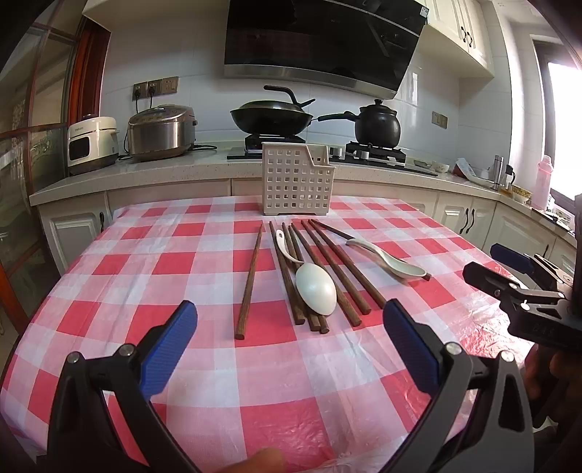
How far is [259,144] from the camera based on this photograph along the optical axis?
0.716 metres

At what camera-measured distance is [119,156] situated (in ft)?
2.573

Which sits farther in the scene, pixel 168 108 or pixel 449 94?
pixel 449 94

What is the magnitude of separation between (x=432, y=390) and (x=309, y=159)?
424mm

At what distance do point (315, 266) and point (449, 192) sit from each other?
82.3 centimetres

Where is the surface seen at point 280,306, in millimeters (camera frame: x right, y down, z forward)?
(-10, 71, 229)

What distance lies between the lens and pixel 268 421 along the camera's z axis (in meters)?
0.118

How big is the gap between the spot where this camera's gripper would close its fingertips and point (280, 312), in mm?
100

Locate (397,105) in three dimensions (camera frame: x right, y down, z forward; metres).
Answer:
(0.666, -0.830, 1.092)

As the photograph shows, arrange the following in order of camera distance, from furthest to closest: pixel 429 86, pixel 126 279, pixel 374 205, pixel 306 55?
pixel 429 86 > pixel 306 55 > pixel 374 205 > pixel 126 279

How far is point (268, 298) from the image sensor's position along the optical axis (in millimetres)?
240

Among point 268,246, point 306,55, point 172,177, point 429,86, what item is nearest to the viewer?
point 268,246

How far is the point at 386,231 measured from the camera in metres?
0.427

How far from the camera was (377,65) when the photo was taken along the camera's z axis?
814 millimetres

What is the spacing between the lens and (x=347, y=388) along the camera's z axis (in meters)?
0.144

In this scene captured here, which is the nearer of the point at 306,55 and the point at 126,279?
the point at 126,279

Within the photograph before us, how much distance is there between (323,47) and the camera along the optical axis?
73.8 centimetres

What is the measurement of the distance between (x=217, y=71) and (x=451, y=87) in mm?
1617

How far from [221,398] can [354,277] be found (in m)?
0.215

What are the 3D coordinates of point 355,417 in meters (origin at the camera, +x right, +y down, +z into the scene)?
(0.048, 0.129, 0.120)

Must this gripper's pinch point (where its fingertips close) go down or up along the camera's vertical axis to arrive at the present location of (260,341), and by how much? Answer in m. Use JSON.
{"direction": "down", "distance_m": 0.057}

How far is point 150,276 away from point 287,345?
0.648ft

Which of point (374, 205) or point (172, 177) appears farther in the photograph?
point (374, 205)

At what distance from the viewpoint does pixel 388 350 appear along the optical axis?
17.7 centimetres

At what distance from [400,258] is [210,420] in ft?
1.094

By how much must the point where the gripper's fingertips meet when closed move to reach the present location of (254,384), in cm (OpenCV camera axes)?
(-2.7, 7.7, 1.5)

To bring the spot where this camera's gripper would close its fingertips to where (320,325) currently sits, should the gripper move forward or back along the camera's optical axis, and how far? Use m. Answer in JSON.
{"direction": "forward", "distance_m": 0.071}
